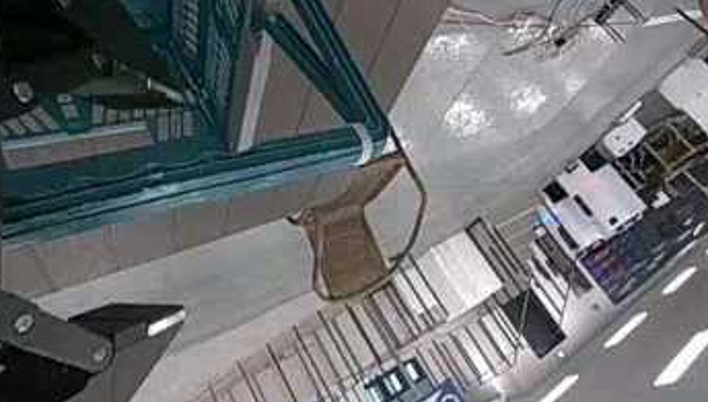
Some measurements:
Query: If I'm looking through this camera, how far away is the spot at pixel [350, 287]?
Result: Approximately 1.93 m.
Query: What is the depth value of the spot at pixel [583, 126]?
Result: 4.81 m, roughly.
Query: what is distance of the spot at pixel [583, 149] to the camera
Result: That's 5.92 m.
Query: The spot at pixel [597, 120] closer than the spot at pixel [427, 132]?
Result: nope
Query: Are the camera and the spot at pixel [425, 71] separated by more than 4 m?
Result: nope
Query: Tell me if the spot at pixel [523, 38] is nearer to the camera than 1 m.
Result: nope
Query: What's the distance between the spot at pixel [597, 120] and the spot at pixel [523, 38]?
Result: About 3.06 m.
